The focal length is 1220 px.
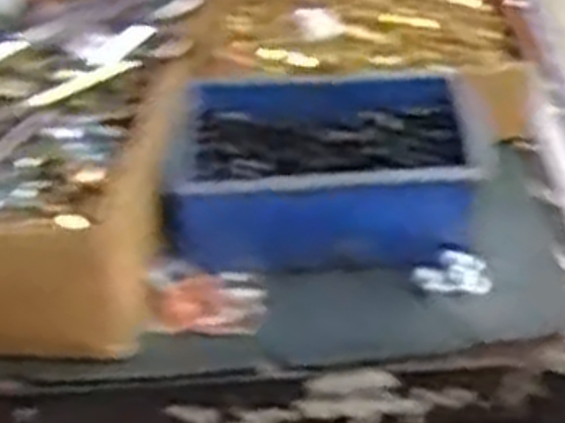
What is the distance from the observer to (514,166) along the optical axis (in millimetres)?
642

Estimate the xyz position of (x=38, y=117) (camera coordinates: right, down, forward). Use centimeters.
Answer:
(-11.2, -4.4, 57.4)

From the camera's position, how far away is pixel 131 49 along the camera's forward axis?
0.61 meters

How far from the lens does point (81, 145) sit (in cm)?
59.2

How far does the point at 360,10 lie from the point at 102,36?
151 mm

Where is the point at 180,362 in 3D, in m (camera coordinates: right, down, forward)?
(-0.042, 0.062, 0.520)

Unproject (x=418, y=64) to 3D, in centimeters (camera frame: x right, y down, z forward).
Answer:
(7.5, -8.2, 67.2)

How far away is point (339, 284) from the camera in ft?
1.83

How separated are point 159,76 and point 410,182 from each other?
14.5cm

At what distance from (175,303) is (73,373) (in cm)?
5.6

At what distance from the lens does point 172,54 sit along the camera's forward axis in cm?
59.2

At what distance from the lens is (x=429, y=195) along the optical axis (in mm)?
541

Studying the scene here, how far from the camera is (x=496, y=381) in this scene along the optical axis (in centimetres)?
52.2

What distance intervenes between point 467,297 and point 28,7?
1.040 feet

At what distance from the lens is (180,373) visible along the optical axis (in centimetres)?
51.9

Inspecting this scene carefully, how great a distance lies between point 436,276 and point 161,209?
0.12m

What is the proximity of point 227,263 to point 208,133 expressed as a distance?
0.210 feet

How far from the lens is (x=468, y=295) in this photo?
1.764 ft
